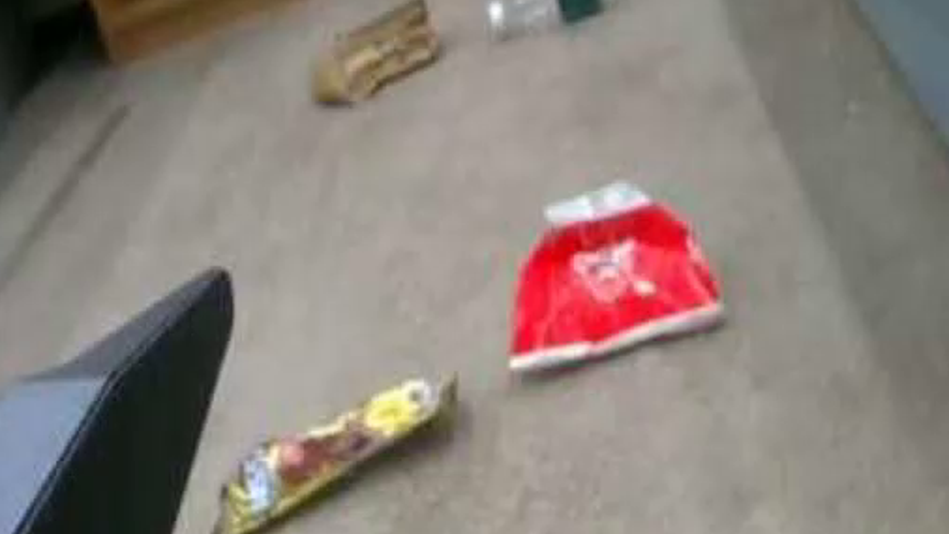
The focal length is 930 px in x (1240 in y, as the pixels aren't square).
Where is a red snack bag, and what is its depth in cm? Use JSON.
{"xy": [619, 276], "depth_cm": 72.6}
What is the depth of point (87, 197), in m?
1.303
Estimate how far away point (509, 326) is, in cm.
78.9
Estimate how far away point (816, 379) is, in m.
0.636
